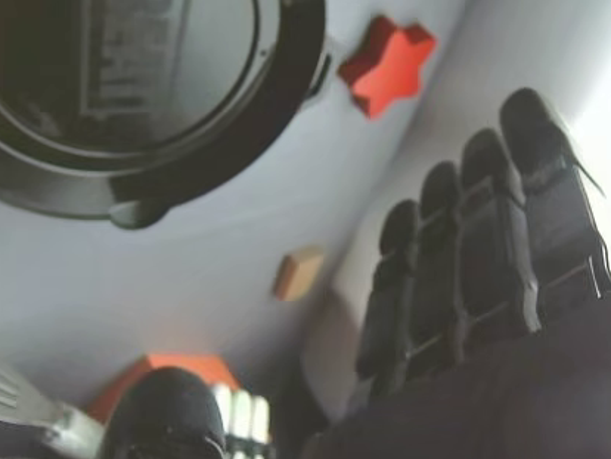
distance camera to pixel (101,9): 18.9 cm.
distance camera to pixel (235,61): 23.0 cm.
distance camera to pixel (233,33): 22.1 cm.
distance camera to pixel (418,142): 34.9 cm.
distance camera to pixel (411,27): 27.1 cm.
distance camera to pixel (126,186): 23.5 cm.
